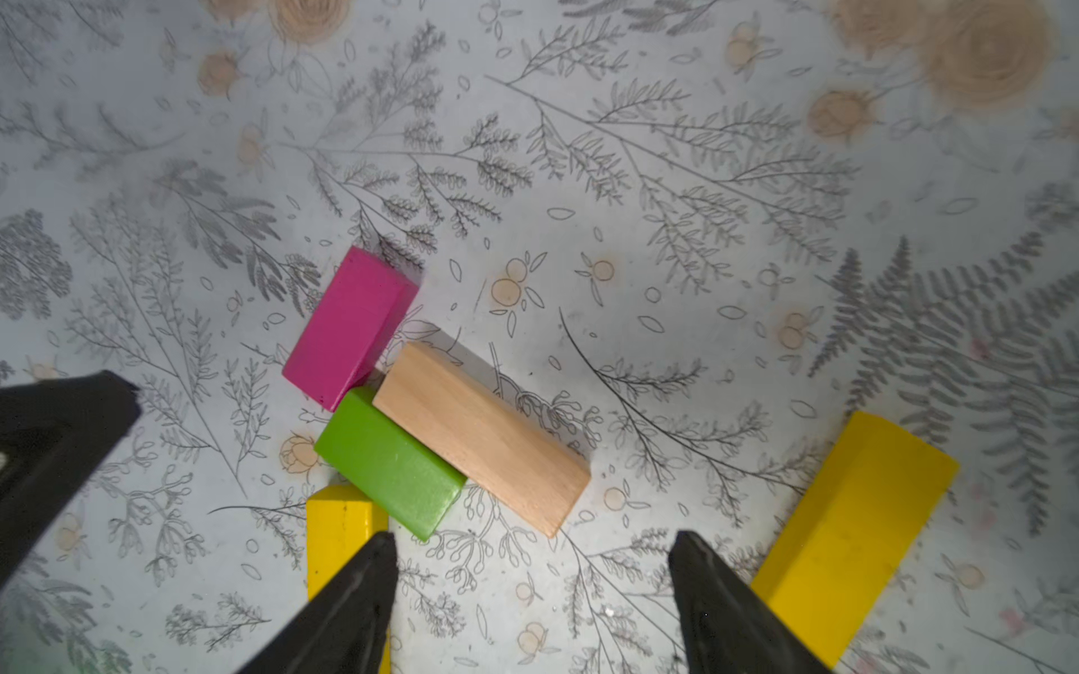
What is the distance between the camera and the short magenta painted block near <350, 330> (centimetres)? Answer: 15.8
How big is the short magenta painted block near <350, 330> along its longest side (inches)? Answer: 2.4
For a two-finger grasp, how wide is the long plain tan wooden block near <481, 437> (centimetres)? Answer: 3.2
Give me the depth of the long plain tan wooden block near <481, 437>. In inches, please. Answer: 6.0
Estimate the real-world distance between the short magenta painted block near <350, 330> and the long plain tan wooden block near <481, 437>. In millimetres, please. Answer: 69
